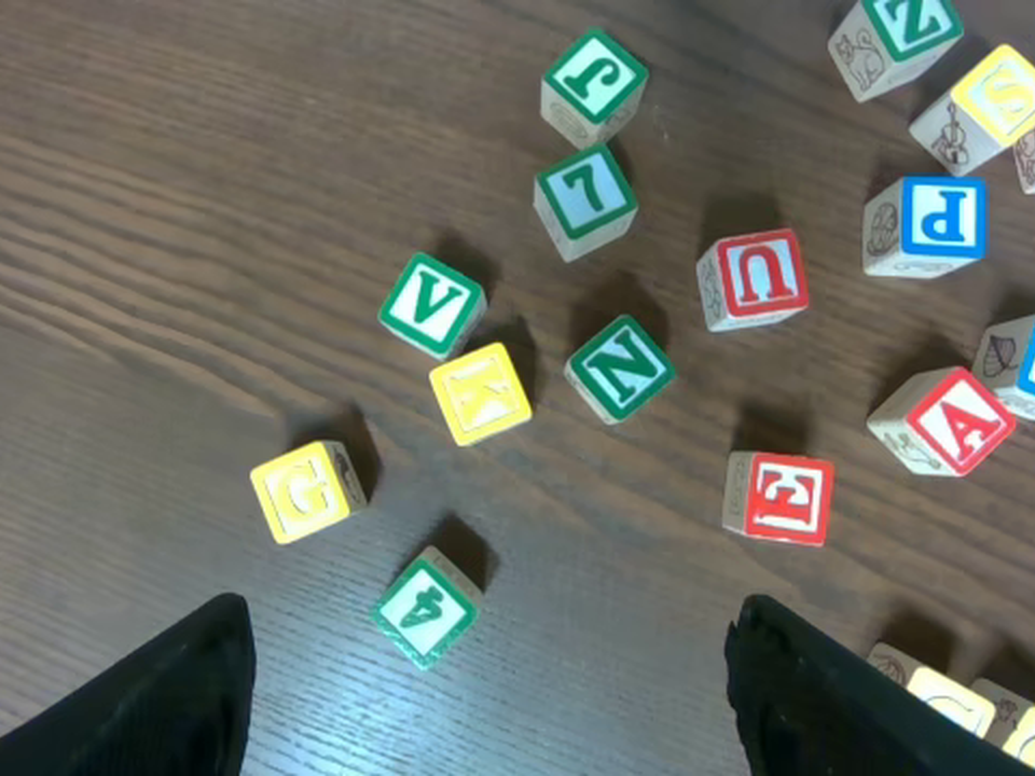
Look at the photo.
Operator: camera frame: the location of the cropped cube at (598, 76) relative to the green picture cube at (617, 369), as left/right, up/down, forward/back distances?
Robot: 0.2 inches to the left, then 4.4 inches up, then 0.4 inches forward
Operator: The gripper's maximum opening is 0.8 inches. Is the green picture cube at (617, 369) too wide to go between the fingers?
Robot: yes
